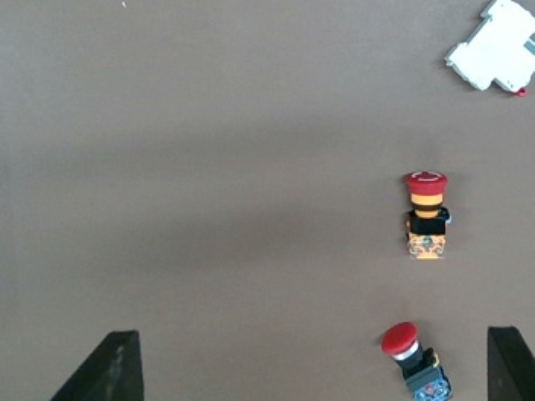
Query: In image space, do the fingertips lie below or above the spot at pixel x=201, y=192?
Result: below
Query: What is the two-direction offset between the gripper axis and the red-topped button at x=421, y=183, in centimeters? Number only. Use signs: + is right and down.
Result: [7.7, 3.6]
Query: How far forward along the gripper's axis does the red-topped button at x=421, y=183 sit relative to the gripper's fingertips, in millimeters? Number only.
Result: 372
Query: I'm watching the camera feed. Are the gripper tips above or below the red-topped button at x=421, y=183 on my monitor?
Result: below
